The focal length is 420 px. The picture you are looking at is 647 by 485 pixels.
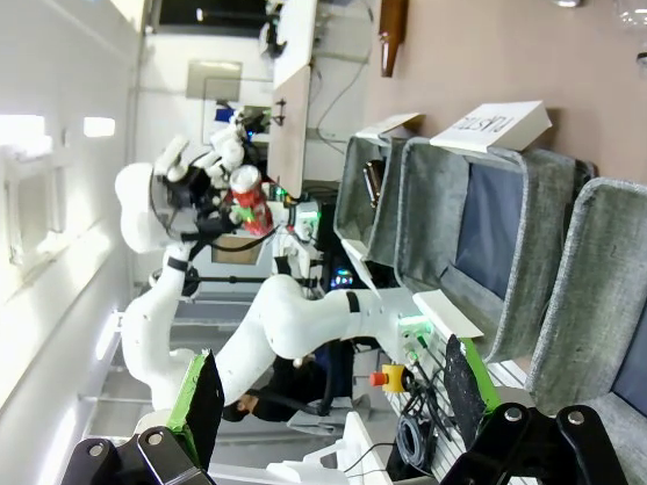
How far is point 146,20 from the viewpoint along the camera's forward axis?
4.751 metres

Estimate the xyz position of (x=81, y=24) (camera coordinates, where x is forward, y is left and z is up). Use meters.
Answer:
(3.104, 2.204, 2.033)

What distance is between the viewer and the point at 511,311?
38.2cm

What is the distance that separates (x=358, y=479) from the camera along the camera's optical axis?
1.041 m

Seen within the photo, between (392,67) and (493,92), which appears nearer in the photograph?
(493,92)

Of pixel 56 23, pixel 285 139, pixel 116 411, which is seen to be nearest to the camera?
pixel 285 139

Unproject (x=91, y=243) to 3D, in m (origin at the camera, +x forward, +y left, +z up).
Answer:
(3.865, 2.348, 0.010)

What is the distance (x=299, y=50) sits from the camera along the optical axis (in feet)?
6.518

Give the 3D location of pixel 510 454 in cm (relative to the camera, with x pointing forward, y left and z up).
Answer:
(8.2, -4.3, -4.8)

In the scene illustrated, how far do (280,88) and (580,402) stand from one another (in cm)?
236.3

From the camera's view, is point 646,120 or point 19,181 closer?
point 646,120

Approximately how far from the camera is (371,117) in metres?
1.020

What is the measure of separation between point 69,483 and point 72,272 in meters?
3.970

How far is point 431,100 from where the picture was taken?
721 millimetres

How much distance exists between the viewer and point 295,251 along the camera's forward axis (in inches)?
86.88

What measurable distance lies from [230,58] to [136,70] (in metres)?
1.262

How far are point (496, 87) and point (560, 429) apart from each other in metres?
0.548

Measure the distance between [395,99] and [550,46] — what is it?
0.474 metres

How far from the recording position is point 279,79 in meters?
2.469

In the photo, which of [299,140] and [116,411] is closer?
[299,140]

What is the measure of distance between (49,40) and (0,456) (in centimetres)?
300.5

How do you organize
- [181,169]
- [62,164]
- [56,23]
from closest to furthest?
[181,169] < [56,23] < [62,164]

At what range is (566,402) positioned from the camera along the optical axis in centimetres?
34.6
